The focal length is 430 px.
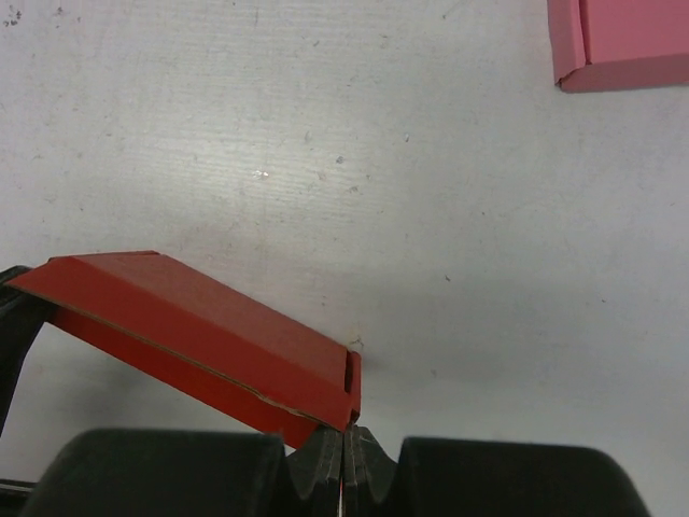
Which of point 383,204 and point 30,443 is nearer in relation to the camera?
point 383,204

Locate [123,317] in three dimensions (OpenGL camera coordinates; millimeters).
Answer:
(-80, -22, -155)

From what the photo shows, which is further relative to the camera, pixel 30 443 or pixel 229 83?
pixel 30 443

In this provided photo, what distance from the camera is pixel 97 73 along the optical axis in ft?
0.66

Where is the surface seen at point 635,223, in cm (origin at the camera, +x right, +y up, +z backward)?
(14.3, 1.6, -20.5)

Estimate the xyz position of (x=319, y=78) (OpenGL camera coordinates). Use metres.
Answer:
(-0.011, 0.085, -0.201)

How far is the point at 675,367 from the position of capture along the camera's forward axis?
21.3 centimetres

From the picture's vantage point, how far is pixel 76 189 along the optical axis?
0.21m

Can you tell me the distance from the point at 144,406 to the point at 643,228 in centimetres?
27.0

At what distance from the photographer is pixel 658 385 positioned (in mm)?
214

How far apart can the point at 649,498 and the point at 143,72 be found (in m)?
0.34

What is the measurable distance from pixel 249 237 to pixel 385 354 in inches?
3.57

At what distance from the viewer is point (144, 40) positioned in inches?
7.88

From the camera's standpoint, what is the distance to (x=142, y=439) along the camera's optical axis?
4.3 centimetres

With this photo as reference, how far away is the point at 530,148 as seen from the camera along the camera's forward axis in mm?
202

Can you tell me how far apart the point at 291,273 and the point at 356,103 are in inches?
3.45

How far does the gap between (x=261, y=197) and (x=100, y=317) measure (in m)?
0.09

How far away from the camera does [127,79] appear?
202 mm

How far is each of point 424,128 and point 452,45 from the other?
4.0 cm

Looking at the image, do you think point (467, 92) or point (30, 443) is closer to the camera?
point (467, 92)

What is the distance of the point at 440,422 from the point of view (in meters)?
0.22
